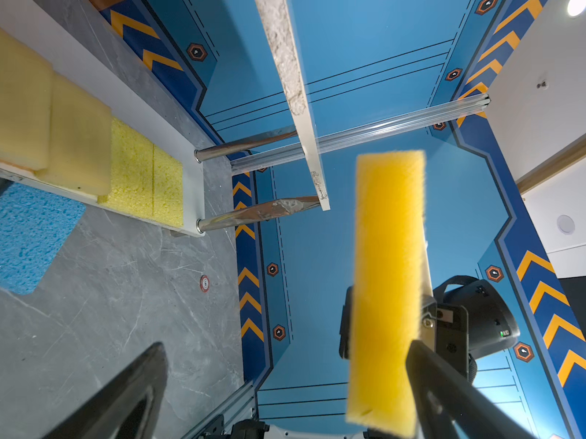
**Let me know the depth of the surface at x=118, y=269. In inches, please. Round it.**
16 inches

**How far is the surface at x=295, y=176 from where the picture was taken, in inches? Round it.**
38 inches

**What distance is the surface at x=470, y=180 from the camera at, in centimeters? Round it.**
82 centimeters

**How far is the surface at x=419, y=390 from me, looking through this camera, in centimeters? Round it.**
9 centimeters

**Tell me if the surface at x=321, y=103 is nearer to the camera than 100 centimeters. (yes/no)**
Yes

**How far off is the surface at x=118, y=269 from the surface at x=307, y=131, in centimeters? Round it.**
37 centimeters

